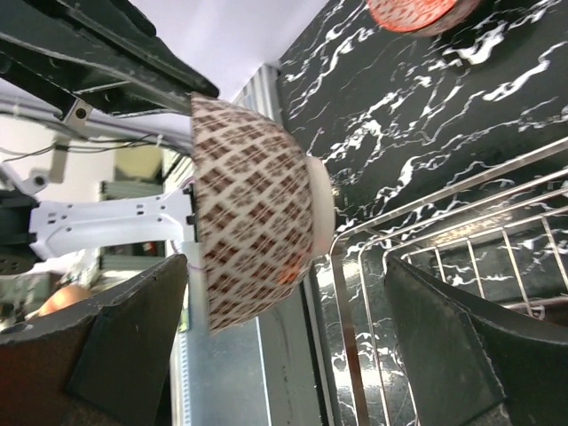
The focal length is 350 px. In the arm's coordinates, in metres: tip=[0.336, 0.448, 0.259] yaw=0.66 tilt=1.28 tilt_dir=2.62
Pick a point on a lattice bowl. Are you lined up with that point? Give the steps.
Lattice bowl: at (257, 213)
Spot straight below the gripper: (508, 275)
Offset right in the image ≈ 0.016 m (measured in the arm's xy plane; from this camera angle, the point appears left of the landing spot)
Offset up in the image ≈ 0.016 m
Image right, in the arm's axes = (cos(yaw), sin(yaw)) = (cos(0.66), sin(0.66)) = (0.790, 0.613)
Image up, in the arm's axes = (-sin(yaw), cos(yaw)) = (-0.613, 0.790)
Move = offset right · image right + offset up · image up = 0.016 · (0.790, 0.613) + 0.016 · (-0.613, 0.790) = (0.003, 0.022) m
Goal = tip + move = (0.336, 0.448) + (0.003, 0.022) = (0.339, 0.470) m
Length of the move = √(0.003² + 0.022²) = 0.022 m
Lined up (within 0.02 m)? 0.022 ≥ 0.02, so no
